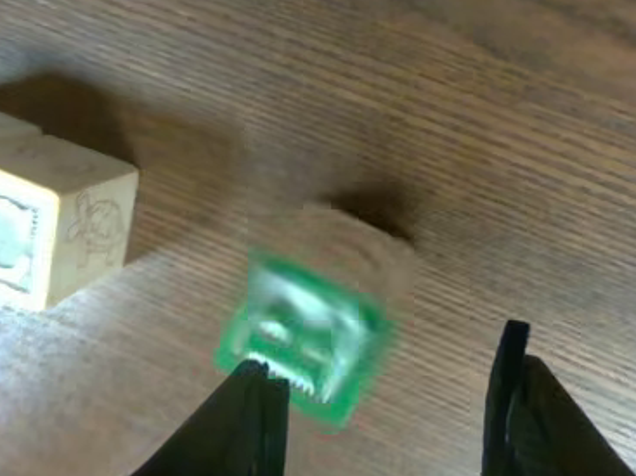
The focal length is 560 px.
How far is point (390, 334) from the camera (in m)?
0.139
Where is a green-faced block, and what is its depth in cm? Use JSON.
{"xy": [311, 326], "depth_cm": 10.4}
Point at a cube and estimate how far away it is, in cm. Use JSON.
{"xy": [37, 191], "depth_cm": 11.8}
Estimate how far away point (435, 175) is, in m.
0.128
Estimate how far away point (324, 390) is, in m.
0.104
